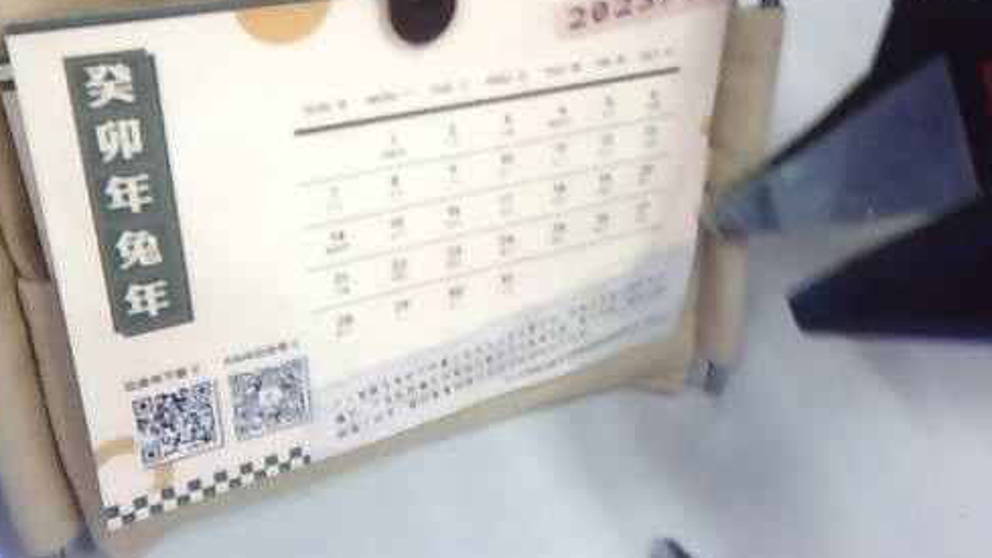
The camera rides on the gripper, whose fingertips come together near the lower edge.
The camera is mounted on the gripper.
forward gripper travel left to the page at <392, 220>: 0.111 m.
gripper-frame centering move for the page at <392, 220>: Right: 0.005 m; down: 0.028 m.
